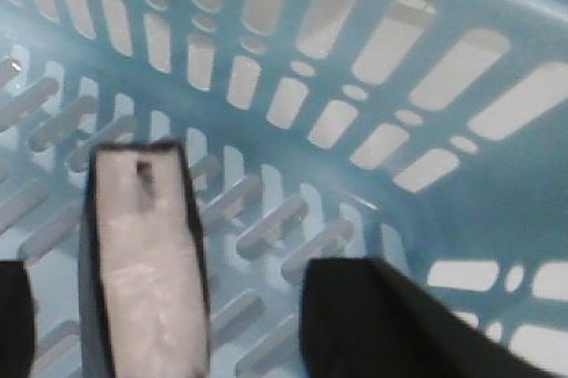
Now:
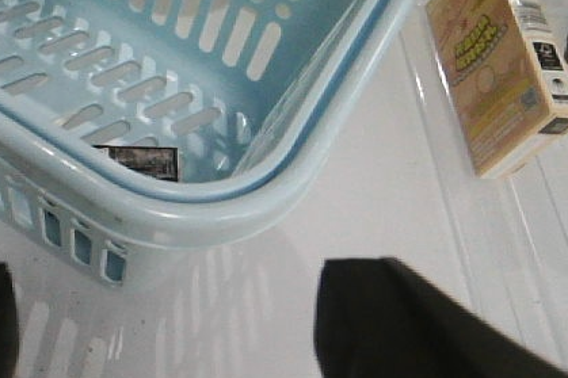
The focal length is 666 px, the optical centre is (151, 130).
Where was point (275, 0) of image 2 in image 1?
[451, 131]
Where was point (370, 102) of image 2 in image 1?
out of view
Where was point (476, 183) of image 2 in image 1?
out of view
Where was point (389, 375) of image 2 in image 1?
on the gripper
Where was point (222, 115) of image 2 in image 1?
[358, 231]
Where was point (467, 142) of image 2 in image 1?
out of view
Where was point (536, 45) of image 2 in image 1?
out of view
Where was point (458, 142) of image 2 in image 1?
out of view
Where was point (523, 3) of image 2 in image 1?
out of view
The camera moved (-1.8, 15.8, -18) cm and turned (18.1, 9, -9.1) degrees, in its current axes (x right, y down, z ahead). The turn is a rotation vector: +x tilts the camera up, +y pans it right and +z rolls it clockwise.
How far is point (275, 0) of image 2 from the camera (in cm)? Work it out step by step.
Match in image 1: (451, 131)
Lens distortion: small
With the camera's turn undone = (451, 131) rotated by (-18.1, -9, 9.1) degrees = (326, 383)
Shift in y = 383 - 0 = 383 px
Pixels from centre = 383 - 130 = 253 px
Depth = (focal length * move down - pixels from centre * move ahead) / shift = (666 * 15.8 - 253 * (-18)) / 383 = (10522.8 - (-4554)) / 383 = 15076.8 / 383 = 39.4 cm
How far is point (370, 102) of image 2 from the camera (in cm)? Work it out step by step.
Match in image 1: out of view, so can't triangulate
Estimated depth ≈ 49.1 cm
